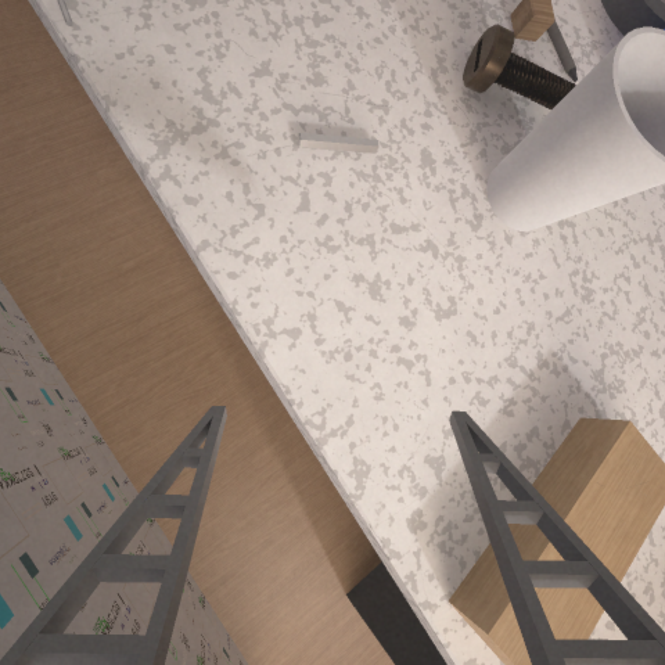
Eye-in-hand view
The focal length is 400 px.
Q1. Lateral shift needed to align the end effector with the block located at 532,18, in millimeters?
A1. 150 millimeters right

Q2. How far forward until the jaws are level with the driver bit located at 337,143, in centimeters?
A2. around 16.4 centimeters

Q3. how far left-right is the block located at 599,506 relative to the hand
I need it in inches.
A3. 5.9 inches right

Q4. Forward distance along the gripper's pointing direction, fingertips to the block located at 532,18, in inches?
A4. around 10.7 inches

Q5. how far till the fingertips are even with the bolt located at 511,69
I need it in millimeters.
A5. around 220 millimeters

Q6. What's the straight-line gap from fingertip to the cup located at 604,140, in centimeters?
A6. around 18.6 centimeters

